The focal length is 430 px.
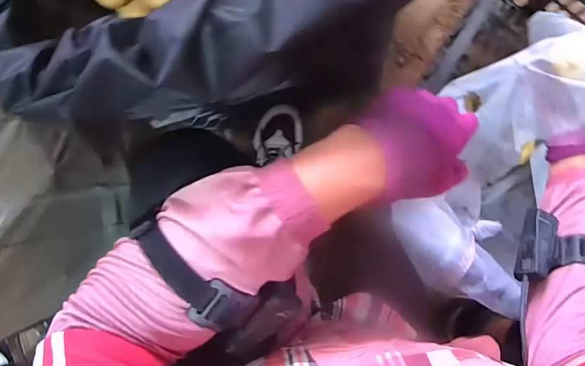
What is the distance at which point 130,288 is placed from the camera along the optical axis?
0.885 ft

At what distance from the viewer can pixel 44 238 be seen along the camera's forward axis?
395mm

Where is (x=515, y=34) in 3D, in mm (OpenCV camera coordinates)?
(427, -285, 718)

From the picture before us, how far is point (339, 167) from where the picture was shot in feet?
0.908

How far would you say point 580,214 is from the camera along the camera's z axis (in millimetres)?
376

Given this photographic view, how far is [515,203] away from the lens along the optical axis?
739 mm

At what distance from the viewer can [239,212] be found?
273 mm

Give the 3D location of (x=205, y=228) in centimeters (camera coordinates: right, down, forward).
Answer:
(-5.6, 2.9, 27.1)

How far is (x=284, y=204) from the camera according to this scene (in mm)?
274

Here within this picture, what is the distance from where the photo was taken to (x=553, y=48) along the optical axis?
434mm

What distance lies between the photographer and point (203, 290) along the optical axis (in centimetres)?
27.8
